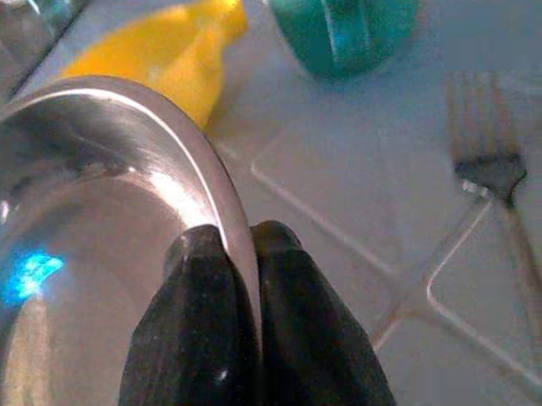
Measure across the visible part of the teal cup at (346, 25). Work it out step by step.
Actual size ≈ 6.0 cm
Endpoints: (279, 25), (414, 25)
Apparent size = 414 - 279 = 135 px
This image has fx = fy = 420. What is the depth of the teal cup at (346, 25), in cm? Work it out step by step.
Depth = focal length * actual size / apparent size = 420 * 6.0 / 135 = 18.7 cm
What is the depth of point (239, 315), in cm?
6.9
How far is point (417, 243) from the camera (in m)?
0.14
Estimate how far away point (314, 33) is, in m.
0.20
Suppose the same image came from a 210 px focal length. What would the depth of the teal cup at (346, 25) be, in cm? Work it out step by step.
Depth = focal length * actual size / apparent size = 210 * 6.0 / 135 = 9.3 cm
